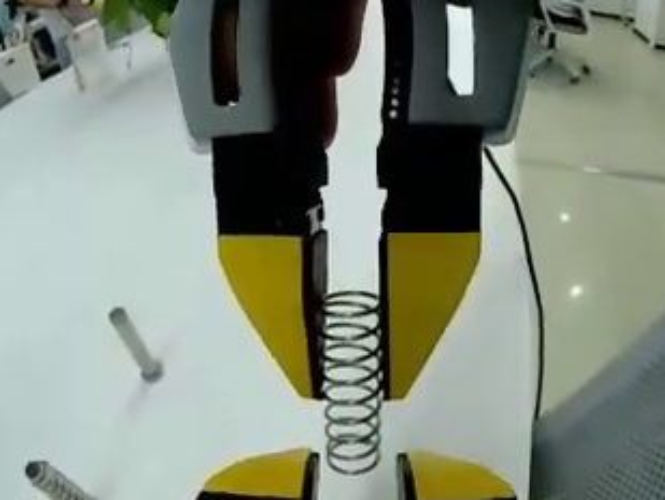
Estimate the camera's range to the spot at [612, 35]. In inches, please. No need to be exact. 150 in.
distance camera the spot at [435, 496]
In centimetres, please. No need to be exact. It's 8 cm away.
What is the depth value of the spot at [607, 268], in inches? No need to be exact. The spot at [607, 268] sits about 55 in away.
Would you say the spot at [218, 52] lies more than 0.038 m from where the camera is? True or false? True
